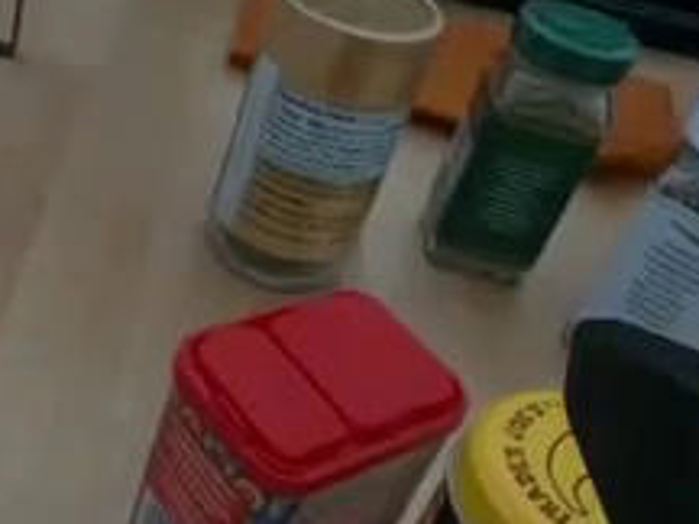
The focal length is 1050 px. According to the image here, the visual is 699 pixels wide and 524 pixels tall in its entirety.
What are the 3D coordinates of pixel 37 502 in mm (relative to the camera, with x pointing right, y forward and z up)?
(-91, 299, -71)

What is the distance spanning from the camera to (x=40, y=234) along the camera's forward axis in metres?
0.391

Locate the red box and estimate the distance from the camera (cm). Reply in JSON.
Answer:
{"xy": [292, 470], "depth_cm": 23.4}

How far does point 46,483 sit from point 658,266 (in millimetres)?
227

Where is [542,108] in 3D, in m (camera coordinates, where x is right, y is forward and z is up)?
(0.068, 0.404, 0.057)

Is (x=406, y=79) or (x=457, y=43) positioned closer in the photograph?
(x=406, y=79)

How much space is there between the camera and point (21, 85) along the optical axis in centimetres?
46.9

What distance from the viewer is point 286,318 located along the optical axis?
10.50 inches

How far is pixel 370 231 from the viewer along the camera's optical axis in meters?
0.461

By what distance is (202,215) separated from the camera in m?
0.433

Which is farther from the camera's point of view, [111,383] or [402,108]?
[402,108]

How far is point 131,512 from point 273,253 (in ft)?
0.398

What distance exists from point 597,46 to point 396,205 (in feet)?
0.398

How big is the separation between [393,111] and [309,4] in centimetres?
5.0

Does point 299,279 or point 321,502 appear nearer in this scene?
point 321,502

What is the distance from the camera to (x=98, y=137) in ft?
1.491

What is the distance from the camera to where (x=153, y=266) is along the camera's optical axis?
0.397 metres

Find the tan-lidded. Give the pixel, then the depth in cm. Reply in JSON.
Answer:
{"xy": [318, 127], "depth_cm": 36.3}

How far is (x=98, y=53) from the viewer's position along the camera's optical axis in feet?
1.676
